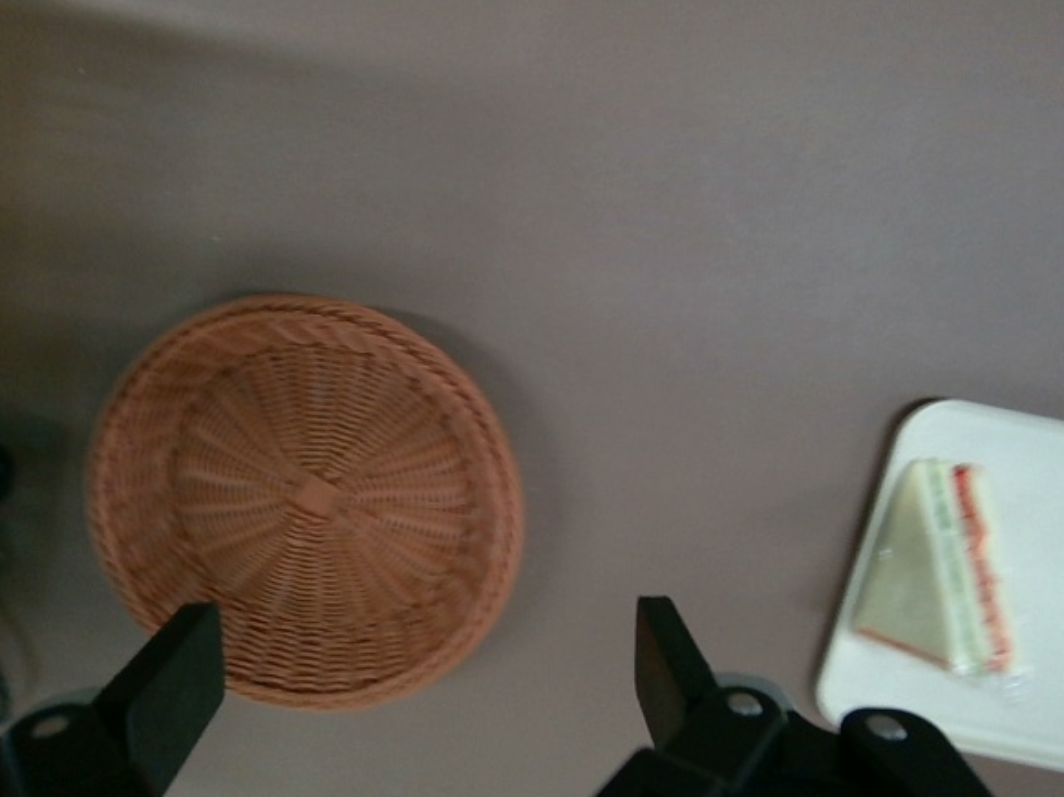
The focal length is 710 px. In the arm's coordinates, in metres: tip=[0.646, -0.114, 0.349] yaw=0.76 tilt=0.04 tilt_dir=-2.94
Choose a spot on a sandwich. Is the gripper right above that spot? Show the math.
Sandwich: at (938, 567)
Spot straight below the gripper: (522, 369)
Offset right in the image ≈ 0.280 m
Offset up in the image ≈ -0.129 m
Image right, in the arm's axes = (cos(yaw), sin(yaw)) = (cos(0.76), sin(0.76)) = (0.725, 0.689)
Image up, in the arm's axes = (-sin(yaw), cos(yaw)) = (-0.689, 0.725)
Move = offset right × image right + offset up × image up = 0.280 × (0.725, 0.689) + (-0.129) × (-0.689, 0.725) = (0.292, 0.099) m
New position = tip + move = (0.646, -0.114) + (0.292, 0.099) = (0.938, -0.015) m
Distance to move = √(0.292² + 0.099²) = 0.308 m
Lined up (within 0.02 m)? 0.308 ≥ 0.02, so no
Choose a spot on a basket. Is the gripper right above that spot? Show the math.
Basket: at (302, 496)
Spot straight below the gripper: (522, 369)
Offset right in the image ≈ -0.161 m
Offset up in the image ≈ -0.091 m
Image right, in the arm's axes = (cos(yaw), sin(yaw)) = (cos(0.76), sin(0.76)) = (0.725, 0.689)
Image up, in the arm's axes = (-sin(yaw), cos(yaw)) = (-0.689, 0.725)
Move = offset right × image right + offset up × image up = -0.161 × (0.725, 0.689) + (-0.091) × (-0.689, 0.725) = (-0.054, -0.177) m
New position = tip + move = (0.646, -0.114) + (-0.054, -0.177) = (0.592, -0.291) m
Distance to move = √((-0.054)² + (-0.177)²) = 0.185 m
Lined up (within 0.02 m)? 0.185 ≥ 0.02, so no
